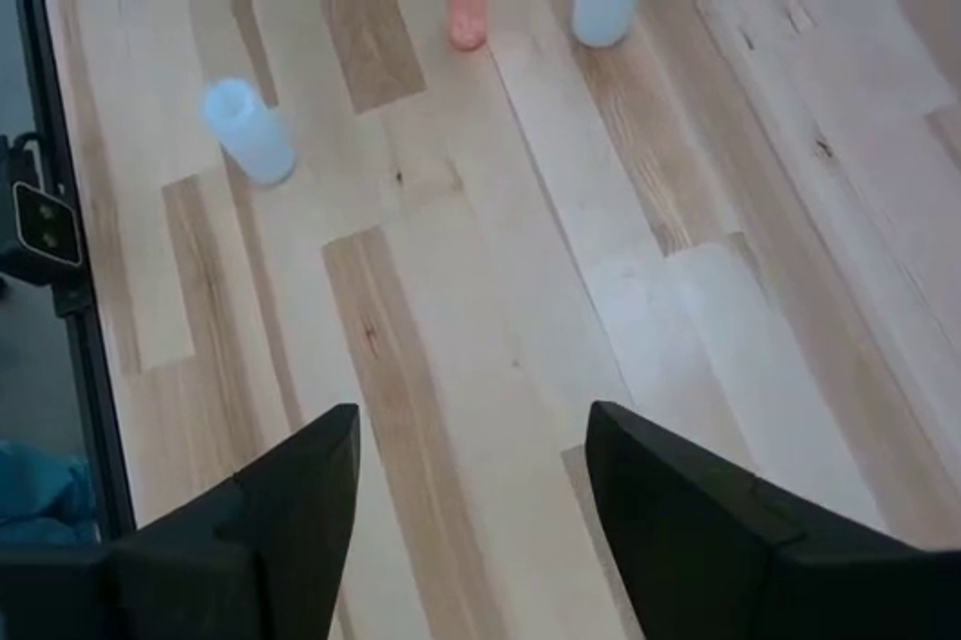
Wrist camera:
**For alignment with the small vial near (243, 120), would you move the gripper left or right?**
left

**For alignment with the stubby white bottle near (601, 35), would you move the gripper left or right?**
right

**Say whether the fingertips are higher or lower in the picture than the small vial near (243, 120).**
lower

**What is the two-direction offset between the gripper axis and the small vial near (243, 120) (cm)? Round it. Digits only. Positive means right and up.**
-10, 5

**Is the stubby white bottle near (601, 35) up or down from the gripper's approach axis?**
up

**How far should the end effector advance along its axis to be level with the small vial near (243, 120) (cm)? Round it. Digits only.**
22

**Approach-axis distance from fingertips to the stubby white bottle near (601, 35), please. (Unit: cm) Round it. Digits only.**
28

